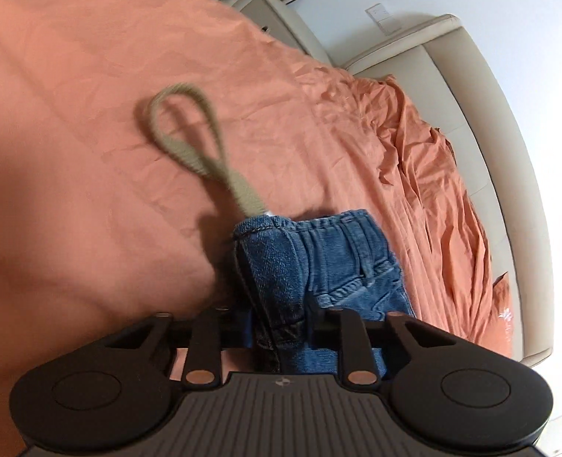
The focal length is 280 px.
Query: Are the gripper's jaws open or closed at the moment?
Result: The gripper's jaws are open.
Query: What depth would a depth sensor at the camera report for the bedspread at (95, 168)? Answer in centimetres. Format: JSON
Result: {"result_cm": 8.7}
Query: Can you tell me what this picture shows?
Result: A black gripper is in front of a blue denim item with a woven beige strap, which lies on salmon-orange fabric with a beige padded headboard behind it.
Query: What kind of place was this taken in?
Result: It looks like a bedroom, with the camera over a bed covered in salmon-orange fabric.
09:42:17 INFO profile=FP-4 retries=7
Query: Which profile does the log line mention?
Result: The log line gives the profile as FP-4.
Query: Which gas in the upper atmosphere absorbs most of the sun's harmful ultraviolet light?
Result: Ozone absorbs most of the sun's harmful ultraviolet light.
